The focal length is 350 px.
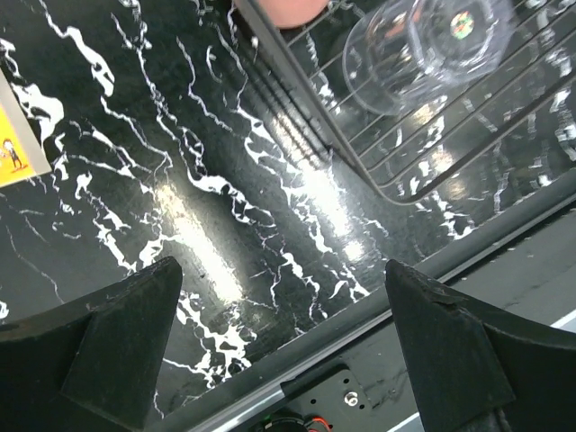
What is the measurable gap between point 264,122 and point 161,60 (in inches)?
3.70

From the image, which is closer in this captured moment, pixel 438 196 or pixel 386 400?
pixel 438 196

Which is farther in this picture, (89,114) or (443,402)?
(89,114)

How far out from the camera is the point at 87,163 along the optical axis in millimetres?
282

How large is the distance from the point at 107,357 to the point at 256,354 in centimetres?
28.0

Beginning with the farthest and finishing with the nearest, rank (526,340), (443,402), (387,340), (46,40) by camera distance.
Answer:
(387,340)
(46,40)
(443,402)
(526,340)

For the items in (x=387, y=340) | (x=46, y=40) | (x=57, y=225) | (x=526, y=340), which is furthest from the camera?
(x=387, y=340)

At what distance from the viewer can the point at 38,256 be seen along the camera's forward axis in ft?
0.952

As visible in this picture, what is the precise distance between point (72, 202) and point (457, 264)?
37.6 cm

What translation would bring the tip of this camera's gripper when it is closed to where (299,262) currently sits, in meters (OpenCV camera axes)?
(0.011, 0.022, 0.187)

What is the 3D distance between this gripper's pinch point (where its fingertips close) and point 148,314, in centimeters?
5.8

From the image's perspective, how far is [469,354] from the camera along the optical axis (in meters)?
0.082

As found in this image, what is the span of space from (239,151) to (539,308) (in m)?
0.382

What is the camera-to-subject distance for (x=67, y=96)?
26.9 cm

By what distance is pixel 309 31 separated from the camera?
0.960 feet

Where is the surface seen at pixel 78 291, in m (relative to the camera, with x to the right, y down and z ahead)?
(-0.183, 0.063, 0.303)

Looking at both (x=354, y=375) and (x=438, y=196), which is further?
(x=354, y=375)

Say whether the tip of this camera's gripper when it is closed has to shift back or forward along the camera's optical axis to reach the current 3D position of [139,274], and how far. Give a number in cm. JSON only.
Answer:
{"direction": "back", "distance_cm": 3.2}

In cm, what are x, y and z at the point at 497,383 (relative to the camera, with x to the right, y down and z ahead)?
(4.3, 3.4, 7.1)

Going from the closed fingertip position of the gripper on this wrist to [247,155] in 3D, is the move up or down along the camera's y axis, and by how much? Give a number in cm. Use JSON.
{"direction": "up", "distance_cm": 7.5}

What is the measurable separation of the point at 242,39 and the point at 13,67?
0.565ft

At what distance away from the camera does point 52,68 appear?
10.36 inches

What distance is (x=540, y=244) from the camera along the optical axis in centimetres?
38.5

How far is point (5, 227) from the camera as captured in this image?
0.281m

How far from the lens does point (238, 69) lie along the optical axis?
0.288 m

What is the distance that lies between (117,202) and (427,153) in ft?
0.929

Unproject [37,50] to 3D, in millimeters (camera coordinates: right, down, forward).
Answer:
(-188, -126, 259)
